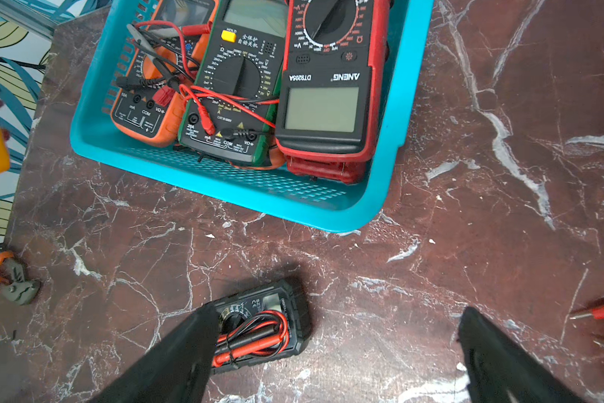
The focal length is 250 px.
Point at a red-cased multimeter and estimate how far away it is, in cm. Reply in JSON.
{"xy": [336, 42], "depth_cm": 20.1}
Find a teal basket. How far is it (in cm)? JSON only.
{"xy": [326, 205], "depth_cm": 18.7}
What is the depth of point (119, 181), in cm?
39.2
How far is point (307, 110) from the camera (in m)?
0.207
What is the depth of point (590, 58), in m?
0.230
